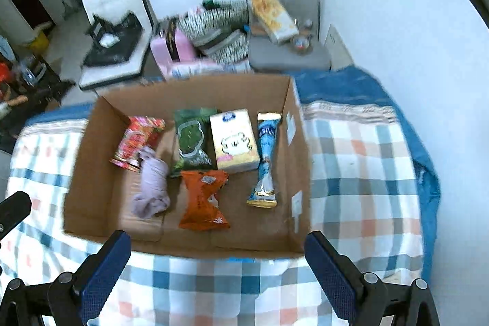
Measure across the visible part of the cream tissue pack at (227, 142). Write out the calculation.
Actual size ≈ 6.2 cm
Edges: (213, 145), (254, 138)
Size in pixels = √((254 − 213)² + (145 − 138)²) = 42 px
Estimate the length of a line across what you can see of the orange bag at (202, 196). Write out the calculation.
Actual size ≈ 8.6 cm
Edges: (202, 171), (204, 230)
Size in pixels = √((204 − 202)² + (230 − 171)²) = 59 px
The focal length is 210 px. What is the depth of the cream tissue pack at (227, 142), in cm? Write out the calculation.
Depth = focal length × actual size / size in pixels = 210 × 6.2 / 42 = 31.0 cm
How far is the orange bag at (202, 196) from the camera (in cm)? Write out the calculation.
Depth = focal length × actual size / size in pixels = 210 × 8.6 / 59 = 30.6 cm
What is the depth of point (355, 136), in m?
0.323
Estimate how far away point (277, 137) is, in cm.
35.2
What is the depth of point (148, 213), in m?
0.309
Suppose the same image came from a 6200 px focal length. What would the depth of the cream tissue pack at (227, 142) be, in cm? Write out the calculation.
Depth = focal length × actual size / size in pixels = 6200 × 6.2 / 42 = 915.2 cm
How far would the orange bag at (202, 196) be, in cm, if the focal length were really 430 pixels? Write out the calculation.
Depth = focal length × actual size / size in pixels = 430 × 8.6 / 59 = 62.7 cm
